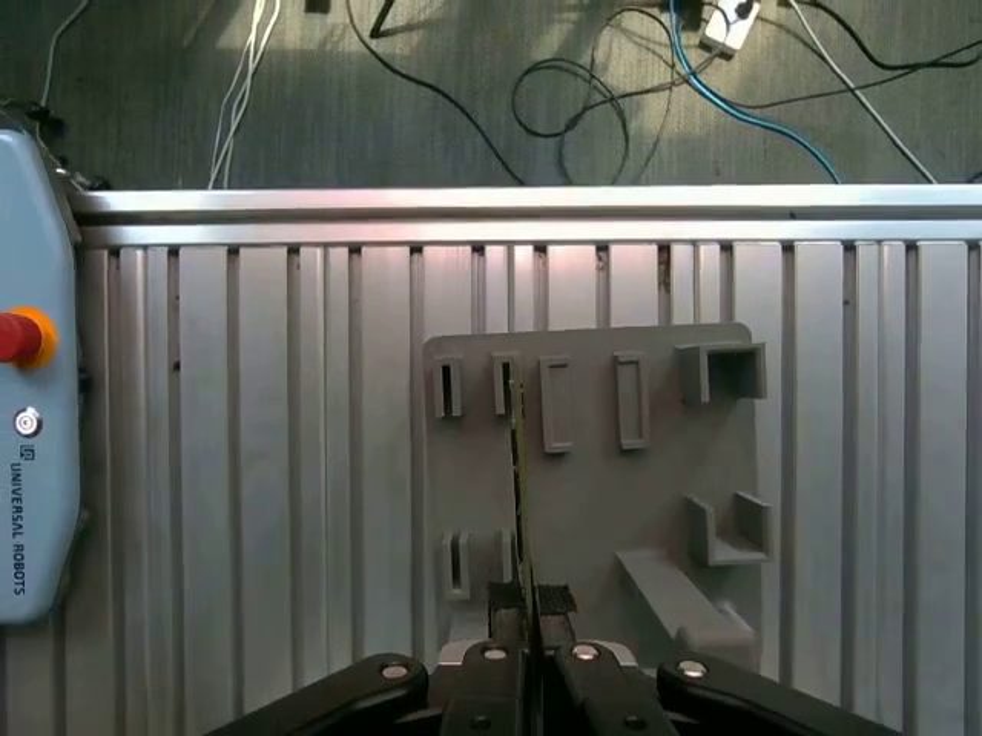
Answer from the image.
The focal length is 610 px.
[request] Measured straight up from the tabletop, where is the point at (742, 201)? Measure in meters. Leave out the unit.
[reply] 0.000
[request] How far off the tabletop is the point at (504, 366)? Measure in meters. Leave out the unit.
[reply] 0.023
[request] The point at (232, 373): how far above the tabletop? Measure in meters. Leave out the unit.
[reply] 0.000
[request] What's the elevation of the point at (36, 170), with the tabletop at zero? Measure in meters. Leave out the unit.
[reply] 0.041
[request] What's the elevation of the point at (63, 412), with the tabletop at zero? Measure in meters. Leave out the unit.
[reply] 0.036
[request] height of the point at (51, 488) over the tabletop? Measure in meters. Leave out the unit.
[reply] 0.038
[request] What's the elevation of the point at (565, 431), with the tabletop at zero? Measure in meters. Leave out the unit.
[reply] 0.016
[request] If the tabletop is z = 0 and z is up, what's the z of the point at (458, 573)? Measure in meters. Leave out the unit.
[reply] 0.020
